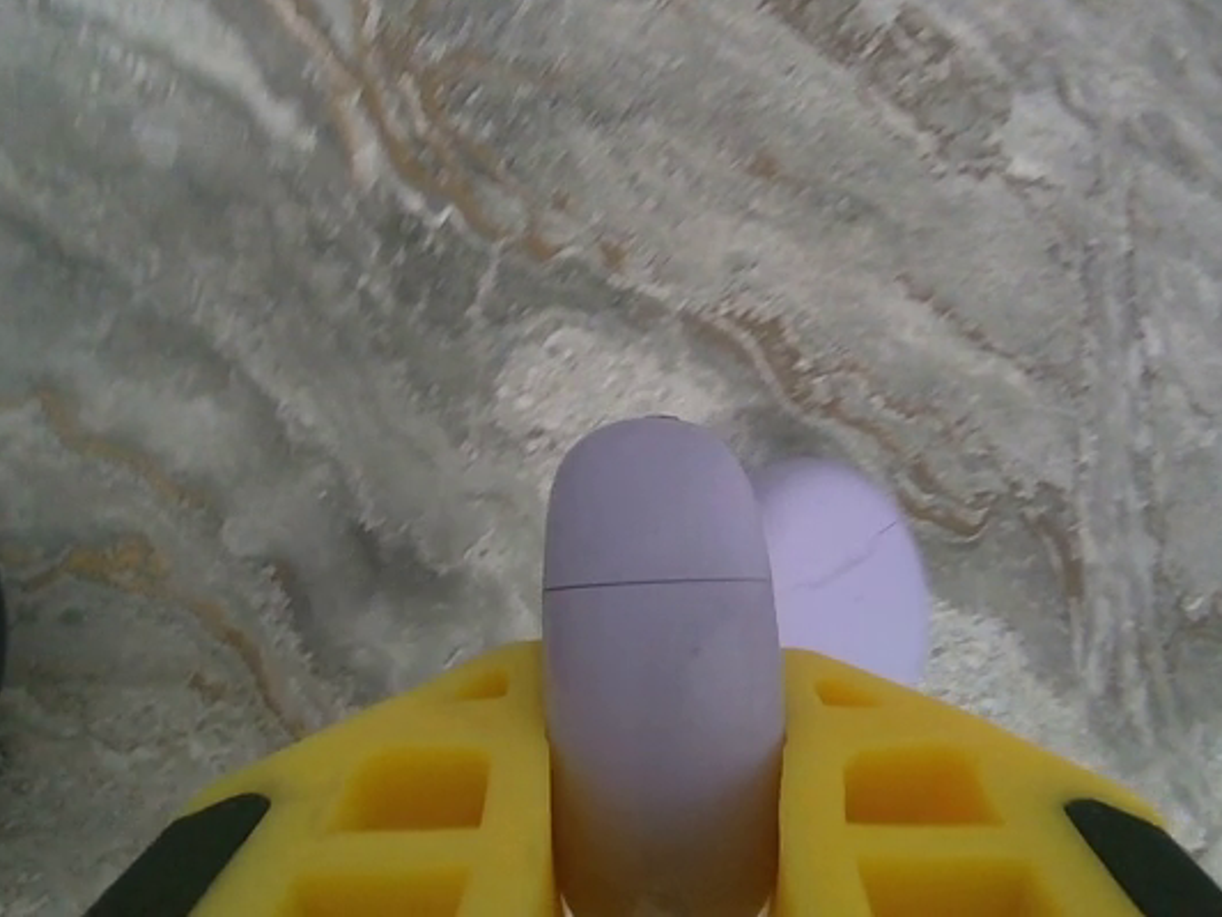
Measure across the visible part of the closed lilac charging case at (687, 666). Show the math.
True size: about 1.8 cm
Endpoints: (543, 666), (782, 666)
Apparent size = 782 - 543 = 239 px
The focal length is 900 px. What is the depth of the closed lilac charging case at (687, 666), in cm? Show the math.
Distance = focal length * true size / apparent size = 900 * 1.8 / 239 = 6.8 cm
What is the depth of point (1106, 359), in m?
0.27
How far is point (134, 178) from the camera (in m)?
0.12
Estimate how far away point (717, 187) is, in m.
0.19
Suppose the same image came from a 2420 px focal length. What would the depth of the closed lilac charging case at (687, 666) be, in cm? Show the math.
Distance = focal length * true size / apparent size = 2420 * 1.8 / 239 = 18.2 cm
